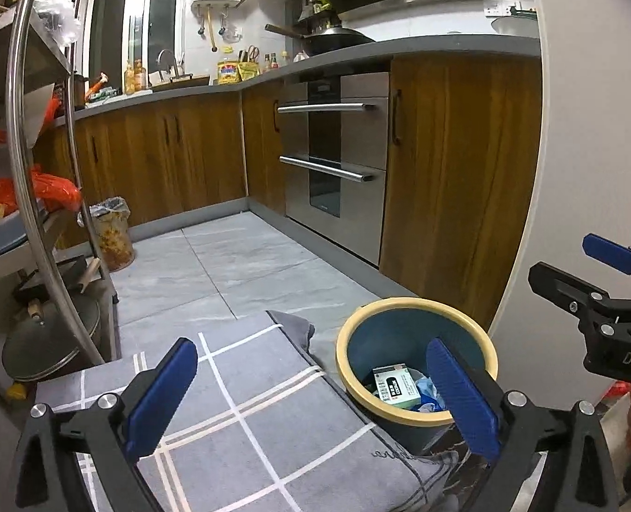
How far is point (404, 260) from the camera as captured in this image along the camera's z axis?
79.7 cm

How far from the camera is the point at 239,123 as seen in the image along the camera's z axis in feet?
4.796

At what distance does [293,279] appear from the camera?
1.061 meters

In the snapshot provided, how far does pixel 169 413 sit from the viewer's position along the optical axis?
0.077 metres

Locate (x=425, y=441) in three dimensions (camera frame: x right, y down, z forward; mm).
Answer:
(165, 274, 335)

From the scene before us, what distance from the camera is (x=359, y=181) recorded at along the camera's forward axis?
0.860 m

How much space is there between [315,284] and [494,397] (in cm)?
96.1

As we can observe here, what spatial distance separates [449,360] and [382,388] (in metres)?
0.448

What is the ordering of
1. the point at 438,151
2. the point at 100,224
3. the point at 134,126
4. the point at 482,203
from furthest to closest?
the point at 134,126 > the point at 100,224 > the point at 438,151 > the point at 482,203

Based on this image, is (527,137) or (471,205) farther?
(471,205)

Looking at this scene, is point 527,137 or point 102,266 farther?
point 102,266

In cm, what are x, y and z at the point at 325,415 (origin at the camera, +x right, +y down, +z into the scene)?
(1.4, 20.8, 33.2)

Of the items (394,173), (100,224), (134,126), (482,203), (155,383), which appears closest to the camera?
(155,383)

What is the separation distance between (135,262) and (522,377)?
1.502 metres

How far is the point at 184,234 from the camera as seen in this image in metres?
1.451

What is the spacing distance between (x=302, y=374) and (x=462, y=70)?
0.674 metres

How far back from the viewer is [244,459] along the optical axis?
0.890 feet

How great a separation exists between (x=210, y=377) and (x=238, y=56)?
2010 mm

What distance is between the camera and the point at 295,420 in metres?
0.327

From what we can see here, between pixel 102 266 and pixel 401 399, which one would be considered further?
pixel 102 266

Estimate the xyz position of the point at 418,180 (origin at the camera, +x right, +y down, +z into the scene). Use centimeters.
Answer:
(26.1, -19.3, 67.4)

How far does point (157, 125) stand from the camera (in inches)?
47.19

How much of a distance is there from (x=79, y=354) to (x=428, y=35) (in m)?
1.004
